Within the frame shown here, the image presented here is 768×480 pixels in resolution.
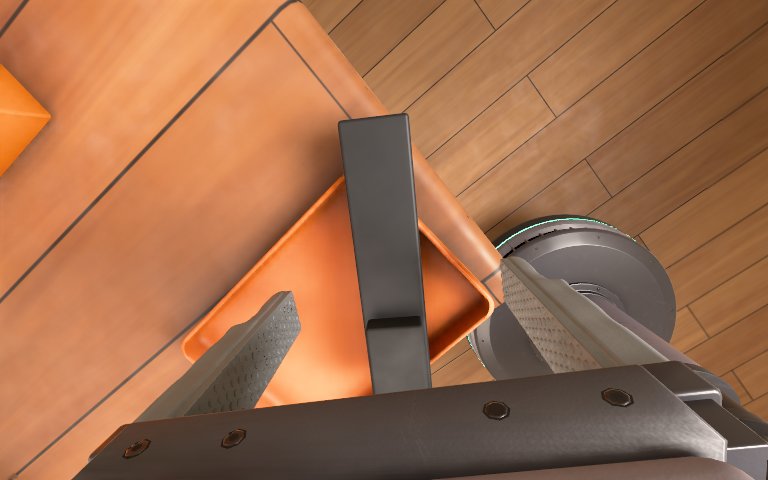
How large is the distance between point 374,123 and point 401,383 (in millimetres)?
135

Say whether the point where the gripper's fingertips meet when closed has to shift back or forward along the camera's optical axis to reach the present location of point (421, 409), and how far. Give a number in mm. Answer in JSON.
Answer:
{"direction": "back", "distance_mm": 118}

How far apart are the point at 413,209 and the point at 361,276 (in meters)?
0.045

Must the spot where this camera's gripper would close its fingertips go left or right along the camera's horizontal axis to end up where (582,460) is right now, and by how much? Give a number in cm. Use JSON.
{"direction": "right", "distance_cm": 2.3}

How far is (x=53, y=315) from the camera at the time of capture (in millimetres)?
244

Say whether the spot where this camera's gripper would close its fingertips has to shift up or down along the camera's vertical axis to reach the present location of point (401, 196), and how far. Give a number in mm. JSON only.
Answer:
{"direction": "up", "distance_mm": 52}

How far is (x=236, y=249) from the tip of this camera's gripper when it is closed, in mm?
114

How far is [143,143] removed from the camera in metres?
0.212

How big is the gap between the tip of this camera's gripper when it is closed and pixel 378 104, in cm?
11.3

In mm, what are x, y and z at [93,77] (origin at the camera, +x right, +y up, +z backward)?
(-174, 97, -204)

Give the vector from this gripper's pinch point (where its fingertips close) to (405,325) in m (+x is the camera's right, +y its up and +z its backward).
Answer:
(0.004, -0.014, 0.006)

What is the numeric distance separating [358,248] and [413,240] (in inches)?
1.14

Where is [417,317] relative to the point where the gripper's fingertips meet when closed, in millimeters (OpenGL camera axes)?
(11, -12, -1)

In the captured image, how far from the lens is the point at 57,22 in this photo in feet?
0.649

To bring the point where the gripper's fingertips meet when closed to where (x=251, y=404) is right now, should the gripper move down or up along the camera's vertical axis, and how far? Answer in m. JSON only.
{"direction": "down", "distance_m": 0.032}

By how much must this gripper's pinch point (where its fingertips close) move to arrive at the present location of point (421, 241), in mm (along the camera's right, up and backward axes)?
(17, 29, -31)

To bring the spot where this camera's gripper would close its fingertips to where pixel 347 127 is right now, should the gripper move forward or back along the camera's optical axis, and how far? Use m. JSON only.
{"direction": "back", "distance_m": 0.018}

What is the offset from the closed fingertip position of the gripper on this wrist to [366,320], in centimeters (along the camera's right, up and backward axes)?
(-1.6, -1.5, -0.5)

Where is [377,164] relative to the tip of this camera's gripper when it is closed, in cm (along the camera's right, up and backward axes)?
(-1.0, 6.7, 1.5)

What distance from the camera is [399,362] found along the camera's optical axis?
18.0 cm
